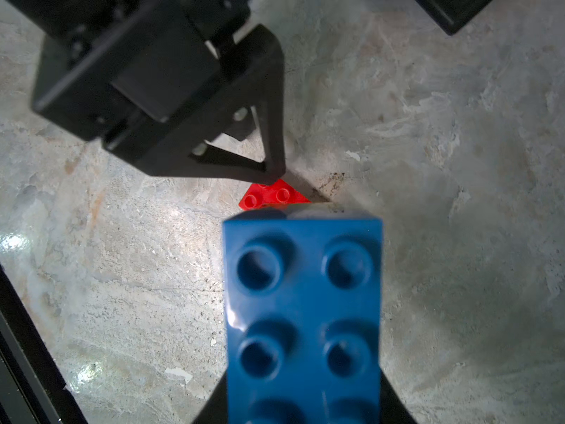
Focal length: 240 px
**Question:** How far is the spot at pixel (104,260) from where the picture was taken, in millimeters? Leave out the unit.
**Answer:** 200

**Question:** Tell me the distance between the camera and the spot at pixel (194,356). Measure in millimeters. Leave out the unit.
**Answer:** 187

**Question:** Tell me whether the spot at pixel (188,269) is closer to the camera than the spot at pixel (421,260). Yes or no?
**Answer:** no

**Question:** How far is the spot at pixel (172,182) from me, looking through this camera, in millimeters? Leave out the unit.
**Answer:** 192

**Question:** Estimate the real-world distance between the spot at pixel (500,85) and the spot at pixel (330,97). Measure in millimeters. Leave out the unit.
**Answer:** 118

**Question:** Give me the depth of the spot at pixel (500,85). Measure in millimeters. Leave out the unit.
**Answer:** 154

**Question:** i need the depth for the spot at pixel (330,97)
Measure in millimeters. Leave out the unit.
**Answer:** 173

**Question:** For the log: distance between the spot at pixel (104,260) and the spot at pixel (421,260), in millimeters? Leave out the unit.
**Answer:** 242

